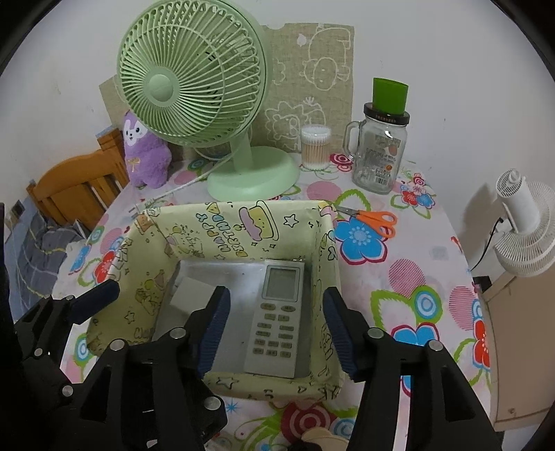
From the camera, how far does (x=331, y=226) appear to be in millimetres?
164

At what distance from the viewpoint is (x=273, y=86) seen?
33.8 cm

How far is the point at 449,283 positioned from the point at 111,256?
0.529 metres

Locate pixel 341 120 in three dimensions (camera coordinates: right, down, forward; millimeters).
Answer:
(135, -240, 376)

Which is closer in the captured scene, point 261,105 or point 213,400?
point 213,400

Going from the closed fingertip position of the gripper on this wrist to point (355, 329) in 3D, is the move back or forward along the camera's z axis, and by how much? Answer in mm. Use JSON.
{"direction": "back", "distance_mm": 49}

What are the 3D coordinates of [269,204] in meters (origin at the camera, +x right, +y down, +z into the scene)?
(-0.005, -0.029, 0.185)

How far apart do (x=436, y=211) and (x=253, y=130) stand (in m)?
0.396

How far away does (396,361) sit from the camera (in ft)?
0.187

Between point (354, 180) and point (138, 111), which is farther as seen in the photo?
point (354, 180)

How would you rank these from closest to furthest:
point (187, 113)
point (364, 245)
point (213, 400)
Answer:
1. point (213, 400)
2. point (187, 113)
3. point (364, 245)

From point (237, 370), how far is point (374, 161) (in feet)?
1.076

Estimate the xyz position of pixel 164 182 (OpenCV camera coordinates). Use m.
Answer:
(-0.244, -0.121, 0.415)

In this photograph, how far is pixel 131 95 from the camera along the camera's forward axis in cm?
18.5

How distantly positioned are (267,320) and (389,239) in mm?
197

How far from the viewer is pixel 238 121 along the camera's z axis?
0.219 m

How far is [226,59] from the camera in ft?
0.470

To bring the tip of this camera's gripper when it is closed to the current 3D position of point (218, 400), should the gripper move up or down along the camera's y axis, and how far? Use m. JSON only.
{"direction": "down", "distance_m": 0.030}

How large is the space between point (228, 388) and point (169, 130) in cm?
27.3

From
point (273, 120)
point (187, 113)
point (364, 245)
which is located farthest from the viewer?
point (273, 120)

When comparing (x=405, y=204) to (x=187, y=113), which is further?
(x=405, y=204)

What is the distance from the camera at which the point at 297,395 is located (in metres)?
0.089

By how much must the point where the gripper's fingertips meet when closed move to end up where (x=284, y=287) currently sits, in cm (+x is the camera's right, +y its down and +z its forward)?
(0.8, 1.3, 8.0)

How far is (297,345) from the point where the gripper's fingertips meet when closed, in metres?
0.074

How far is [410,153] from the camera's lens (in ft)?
1.301

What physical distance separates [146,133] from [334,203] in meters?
0.388

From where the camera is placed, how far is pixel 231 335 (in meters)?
0.201
